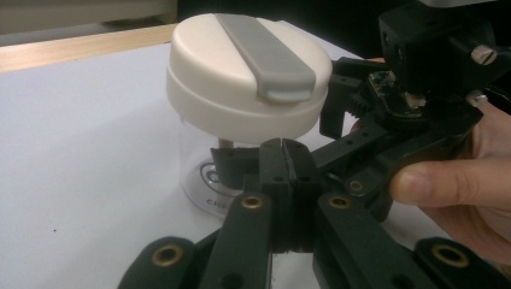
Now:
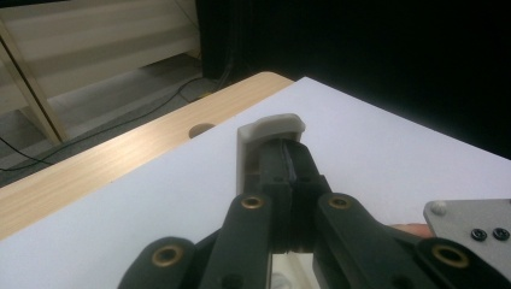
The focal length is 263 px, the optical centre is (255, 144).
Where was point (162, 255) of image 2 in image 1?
on the gripper
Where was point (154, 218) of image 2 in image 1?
[121, 91]
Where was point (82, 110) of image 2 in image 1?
hidden
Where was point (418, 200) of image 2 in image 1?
hidden
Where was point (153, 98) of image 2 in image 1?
hidden
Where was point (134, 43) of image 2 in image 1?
out of view
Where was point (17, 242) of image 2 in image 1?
out of view
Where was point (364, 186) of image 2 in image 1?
hidden
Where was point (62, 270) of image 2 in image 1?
[14, 115]
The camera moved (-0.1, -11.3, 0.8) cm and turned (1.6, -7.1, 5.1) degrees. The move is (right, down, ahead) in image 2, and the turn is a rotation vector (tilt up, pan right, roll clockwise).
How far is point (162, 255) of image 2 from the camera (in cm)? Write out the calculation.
Same point in image 1: it moves with the camera, so can't triangulate
Estimated depth: about 5.9 cm
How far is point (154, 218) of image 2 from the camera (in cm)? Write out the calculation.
Same point in image 1: (121, 91)
Lens distortion: small
Corrected for the turn = (121, 91) rotated by (-1.6, 7.1, -5.1) degrees = (157, 111)
Shift in y = 111 - 218 = -107 px
Pixels from centre = 111 - 144 = -33 px
Depth = (focal length * move down - pixels from centre * move ahead) / shift = (263 * (-11.3) - (-33) * 0.8) / (-107) = (-2971.9 - (-26.4)) / (-107) = -2945.5 / (-107) = 27.5 cm
